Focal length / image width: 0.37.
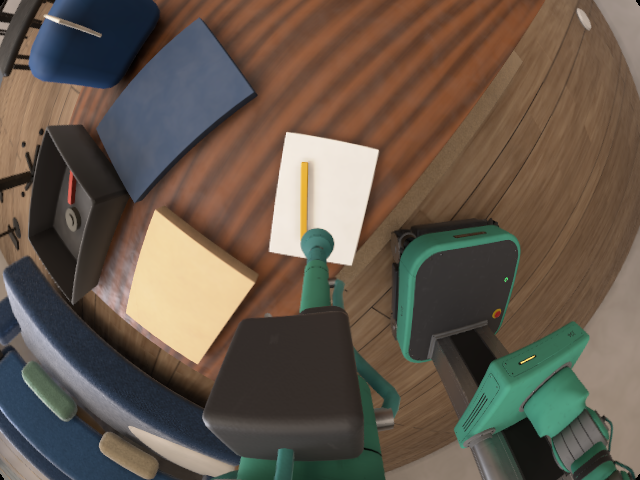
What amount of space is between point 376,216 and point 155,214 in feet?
1.407

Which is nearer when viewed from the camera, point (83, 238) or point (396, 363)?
point (83, 238)

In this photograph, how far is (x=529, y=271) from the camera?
39.66 inches

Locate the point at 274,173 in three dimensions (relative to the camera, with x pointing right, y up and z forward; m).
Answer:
(-0.080, 0.117, 0.404)

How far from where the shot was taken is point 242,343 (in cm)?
5.4

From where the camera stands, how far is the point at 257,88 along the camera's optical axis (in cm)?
34.9

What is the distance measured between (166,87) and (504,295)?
122.0 centimetres

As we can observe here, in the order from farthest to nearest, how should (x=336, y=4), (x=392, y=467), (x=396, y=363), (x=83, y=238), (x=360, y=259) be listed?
(x=392, y=467)
(x=396, y=363)
(x=360, y=259)
(x=83, y=238)
(x=336, y=4)

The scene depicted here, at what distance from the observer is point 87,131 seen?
34.6cm

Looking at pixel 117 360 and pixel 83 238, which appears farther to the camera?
pixel 117 360

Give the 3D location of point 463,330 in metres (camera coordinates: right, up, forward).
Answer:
(0.564, -0.356, 0.776)

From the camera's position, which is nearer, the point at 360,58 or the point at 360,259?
the point at 360,58

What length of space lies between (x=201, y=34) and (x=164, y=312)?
60.1 centimetres

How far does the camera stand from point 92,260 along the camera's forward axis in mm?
394

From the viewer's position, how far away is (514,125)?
0.746m

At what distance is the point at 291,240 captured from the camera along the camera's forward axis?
434mm

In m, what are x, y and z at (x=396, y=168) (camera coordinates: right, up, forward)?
(0.137, 0.128, 0.400)

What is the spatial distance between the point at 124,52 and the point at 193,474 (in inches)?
118.69

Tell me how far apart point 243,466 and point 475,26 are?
0.666 m

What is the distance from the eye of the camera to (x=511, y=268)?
700 millimetres

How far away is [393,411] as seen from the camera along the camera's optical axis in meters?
0.065

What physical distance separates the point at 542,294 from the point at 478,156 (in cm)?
112.0

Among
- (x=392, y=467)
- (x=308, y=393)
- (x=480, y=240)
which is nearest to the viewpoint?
(x=308, y=393)
